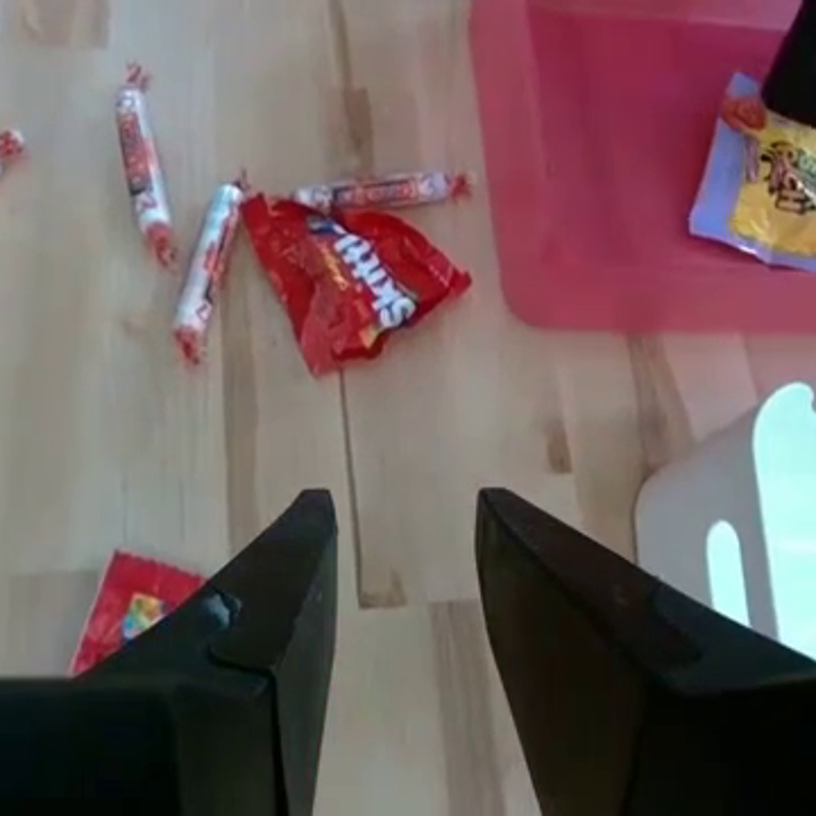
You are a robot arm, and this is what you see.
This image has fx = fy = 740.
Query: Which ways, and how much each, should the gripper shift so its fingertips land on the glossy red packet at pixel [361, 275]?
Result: Left: 9 millimetres, up: 4 millimetres, forward: 178 millimetres
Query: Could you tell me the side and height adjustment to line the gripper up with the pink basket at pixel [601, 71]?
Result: Right: 106 millimetres, up: 81 millimetres
